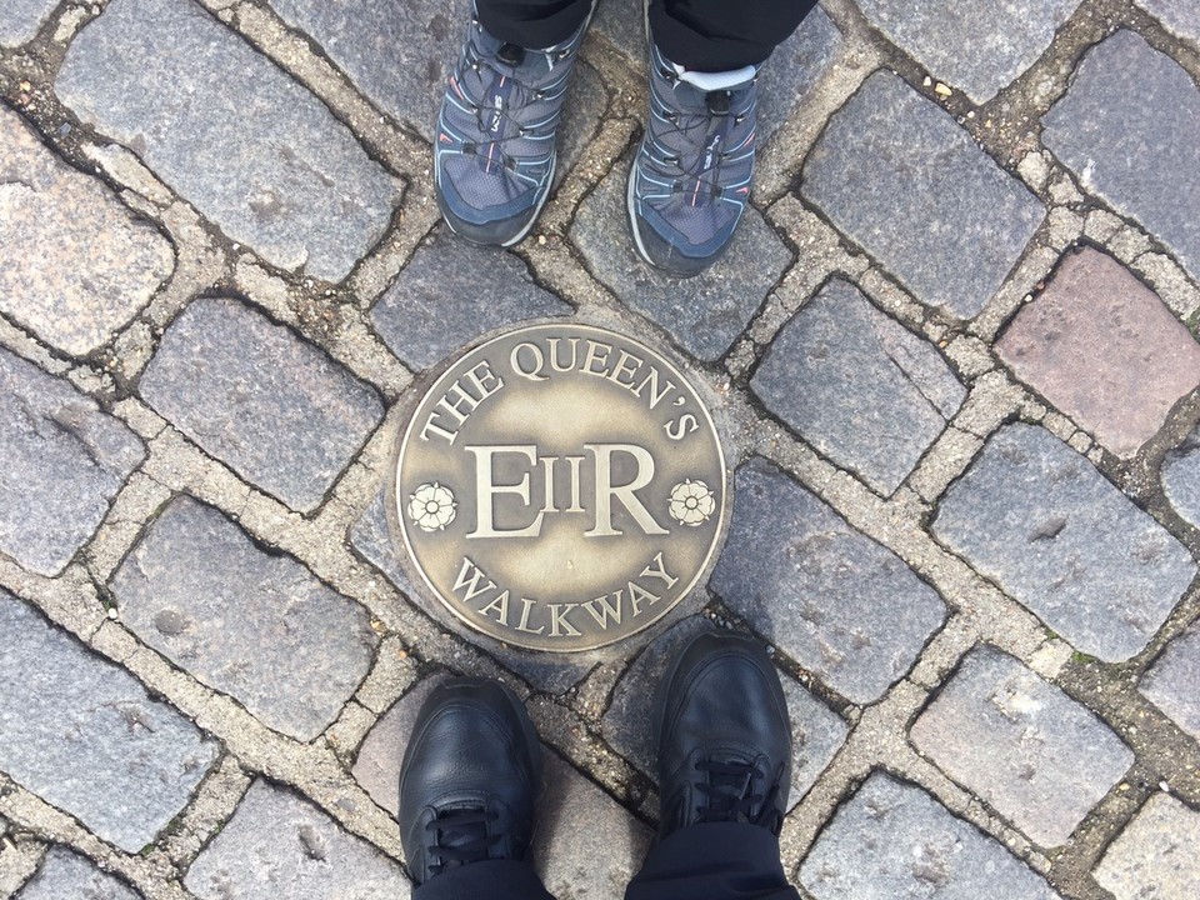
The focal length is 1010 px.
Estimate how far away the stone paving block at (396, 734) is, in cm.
85.5
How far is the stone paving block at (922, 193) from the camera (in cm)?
87.0
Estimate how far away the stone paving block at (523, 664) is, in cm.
85.8
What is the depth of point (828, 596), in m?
0.870
